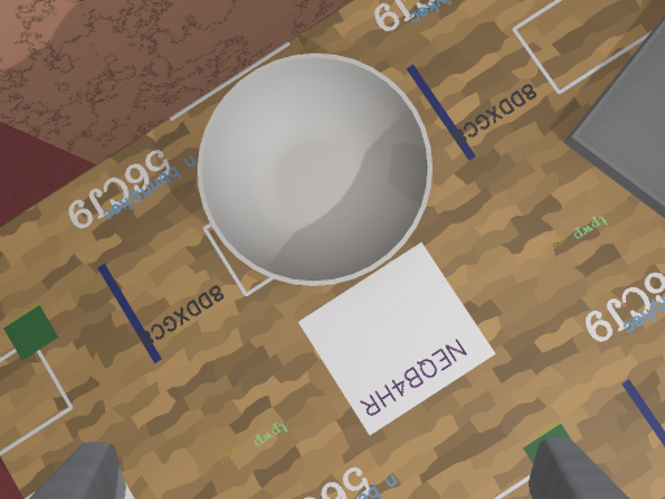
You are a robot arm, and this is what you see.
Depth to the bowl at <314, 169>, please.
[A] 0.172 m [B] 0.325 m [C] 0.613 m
B

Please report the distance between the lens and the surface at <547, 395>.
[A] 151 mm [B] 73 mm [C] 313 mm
C

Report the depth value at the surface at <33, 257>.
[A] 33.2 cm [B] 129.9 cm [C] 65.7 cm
A

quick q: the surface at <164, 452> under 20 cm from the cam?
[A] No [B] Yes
A

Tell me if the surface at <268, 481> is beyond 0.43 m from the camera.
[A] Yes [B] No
B

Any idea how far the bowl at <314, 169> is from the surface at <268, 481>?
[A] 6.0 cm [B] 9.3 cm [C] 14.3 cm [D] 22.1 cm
D

